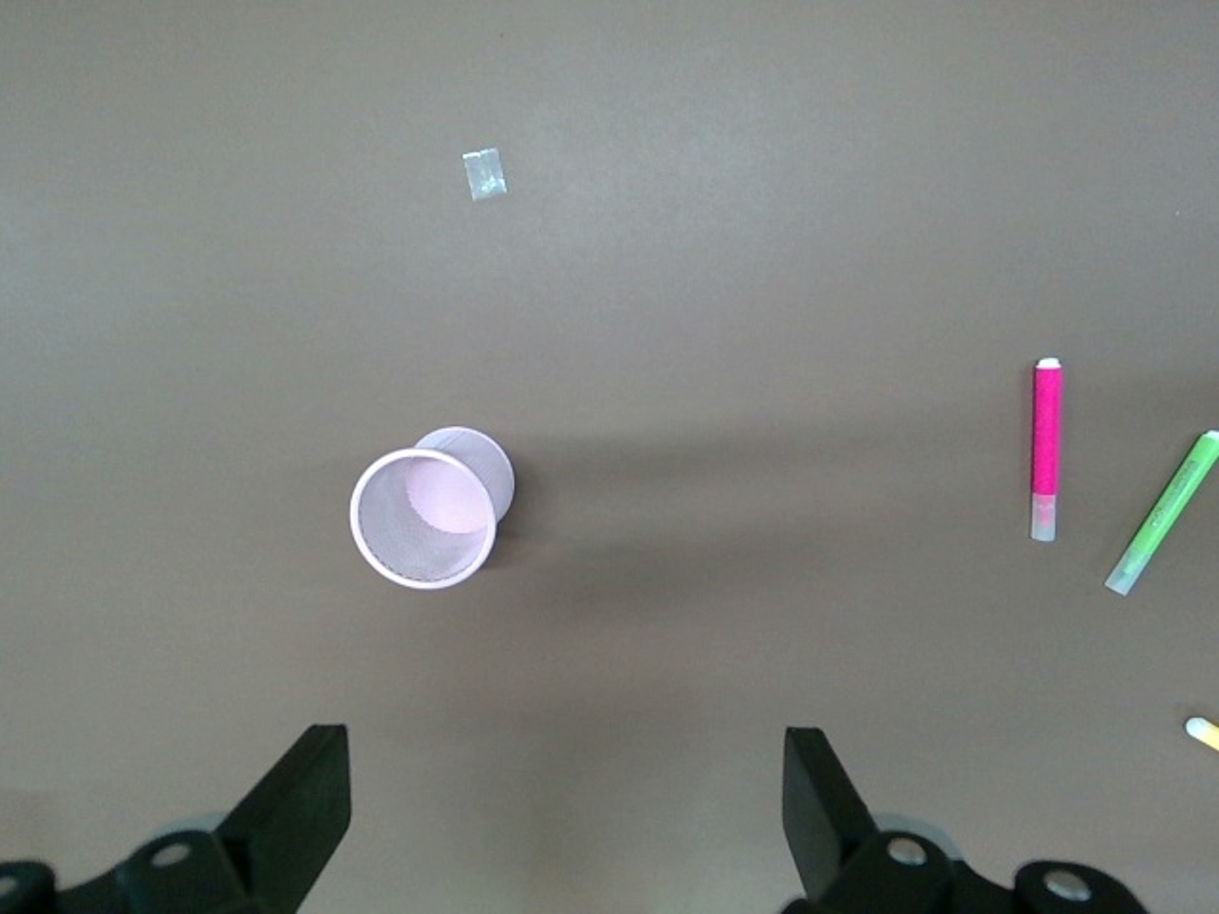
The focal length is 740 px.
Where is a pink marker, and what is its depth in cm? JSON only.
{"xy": [1048, 379], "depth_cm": 50.8}
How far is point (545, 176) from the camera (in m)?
0.50
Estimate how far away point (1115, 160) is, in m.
0.48
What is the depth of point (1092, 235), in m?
0.49
